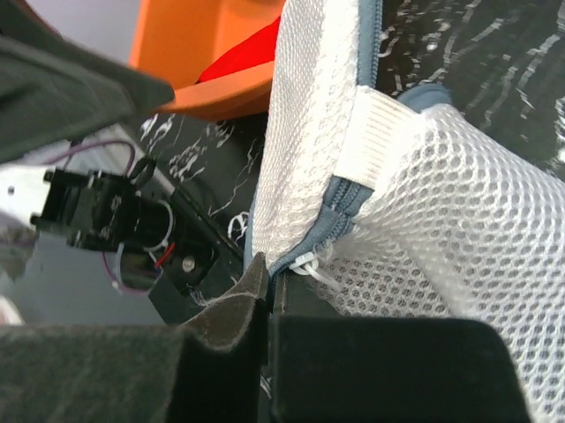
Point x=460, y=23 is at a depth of 35.2 cm.
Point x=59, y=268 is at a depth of 62.2 cm.
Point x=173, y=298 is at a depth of 46.8 cm.
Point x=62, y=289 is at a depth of 60.3 cm.
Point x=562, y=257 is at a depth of 10.7 cm.
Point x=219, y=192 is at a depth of 47.0 cm.
